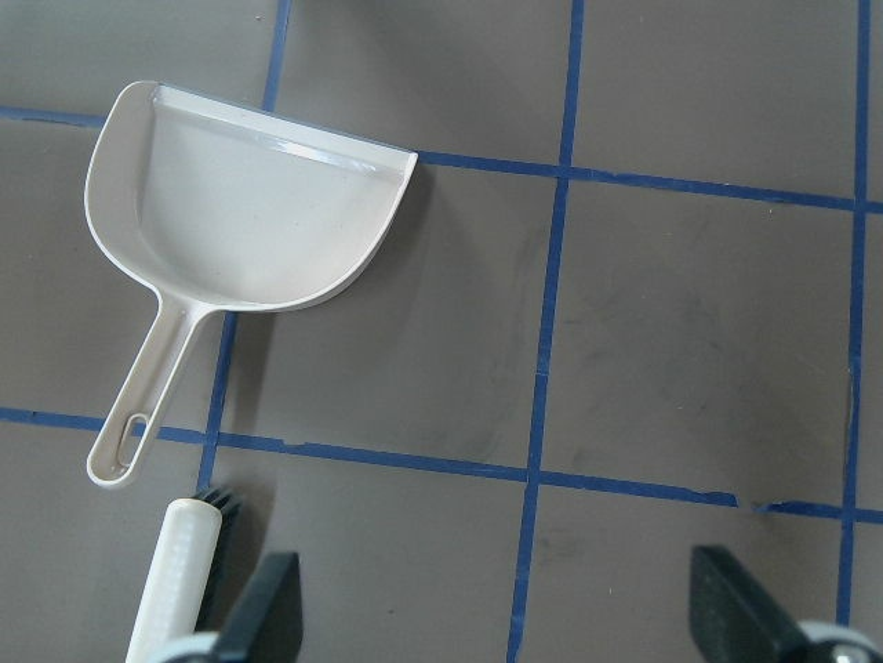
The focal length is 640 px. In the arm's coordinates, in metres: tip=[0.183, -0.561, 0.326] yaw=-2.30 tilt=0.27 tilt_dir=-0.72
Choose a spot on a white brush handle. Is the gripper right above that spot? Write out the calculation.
White brush handle: at (191, 525)
Where the gripper would land: (465, 485)
Gap right in the picture ≈ -0.184 m
Gap up in the picture ≈ -0.019 m
Picture right, in the arm's axes = (cos(yaw), sin(yaw)) = (cos(-2.30), sin(-2.30)) = (-0.666, -0.746)
Picture up, in the arm's axes = (-sin(yaw), cos(yaw)) = (0.746, -0.666)
Move = gap right × picture right + gap up × picture up = -0.184 × (-0.666, -0.746) + (-0.019) × (0.746, -0.666) = (0.108, 0.150) m
Target = tip + move = (0.183, -0.561) + (0.108, 0.150) = (0.291, -0.411) m
Distance to move = √(0.108² + 0.150²) = 0.185 m
Lined up (within 0.02 m)? 0.185 ≥ 0.02, so no
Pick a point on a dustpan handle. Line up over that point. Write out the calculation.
Dustpan handle: at (142, 401)
Where the gripper would land: (465, 485)
Gap right in the picture ≈ -0.226 m
Gap up in the picture ≈ 0.065 m
Picture right, in the arm's axes = (cos(yaw), sin(yaw)) = (cos(-2.30), sin(-2.30)) = (-0.666, -0.746)
Picture up, in the arm's axes = (-sin(yaw), cos(yaw)) = (0.746, -0.666)
Move = gap right × picture right + gap up × picture up = -0.226 × (-0.666, -0.746) + 0.065 × (0.746, -0.666) = (0.199, 0.125) m
Target = tip + move = (0.183, -0.561) + (0.199, 0.125) = (0.382, -0.436) m
Distance to move = √(0.199² + 0.125²) = 0.235 m
Already lined up (within 0.02 m)? 0.235 ≥ 0.02, so no
